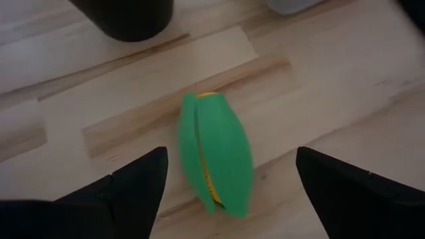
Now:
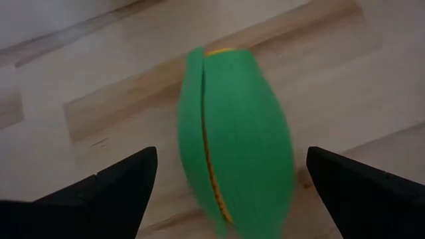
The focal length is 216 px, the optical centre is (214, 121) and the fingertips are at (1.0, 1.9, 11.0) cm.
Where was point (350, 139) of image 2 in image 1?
[288, 144]
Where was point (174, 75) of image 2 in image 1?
[167, 106]
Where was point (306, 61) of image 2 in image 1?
[257, 95]
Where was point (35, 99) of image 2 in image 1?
[56, 126]
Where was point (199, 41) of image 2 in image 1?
[183, 83]
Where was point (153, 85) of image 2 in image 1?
[152, 114]
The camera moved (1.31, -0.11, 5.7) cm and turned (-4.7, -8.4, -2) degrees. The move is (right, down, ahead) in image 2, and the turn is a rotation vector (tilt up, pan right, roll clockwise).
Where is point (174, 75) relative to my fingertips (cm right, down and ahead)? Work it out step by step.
Match in image 1: (167, 106)
Lens distortion: small
Corrected for the turn = (167, 106) rotated by (4.7, 8.4, 2) degrees = (200, 87)
Parallax in x = 200 - 174 = 26 px
Pixels from centre = 200 - 214 = -14 px
Depth = (focal length * move right - pixels from centre * move ahead) / parallax = (216 * 1.31 - (-14) * 5.7) / 26 = (282.96 - (-79.8)) / 26 = 362.76 / 26 = 14.0 cm
Right of the camera = (x - centre x) * depth / focal length = (174 - 214) * 14.0 / 216 = -2.6 cm
Down from the camera = (y - centre y) * depth / focal length = (75 - 121) * 14.0 / 216 = -3.0 cm
Offset = (right, down, depth) - fingertips = (-2.6, -3.0, 14.0) - (1.0, 1.9, 11.0) = (-3.6, -4.9, 3.0) cm
Would the fingertips close on that exact spot? no
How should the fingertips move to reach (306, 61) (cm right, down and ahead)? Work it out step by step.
Match in image 1: (257, 95)
Lens distortion: small, but the parallax is too slight for a reliable depth
Depth: about 13.0 cm
Right of the camera = (x - centre x) * depth / focal length = (306 - 214) * 13.0 / 216 = 5.5 cm
Down from the camera = (y - centre y) * depth / focal length = (61 - 121) * 13.0 / 216 = -3.6 cm
Offset = (right, down, depth) - fingertips = (5.5, -3.6, 13.0) - (1.0, 1.9, 11.0) = (4.5, -5.5, 2.0) cm
Would the fingertips close on that exact spot? no
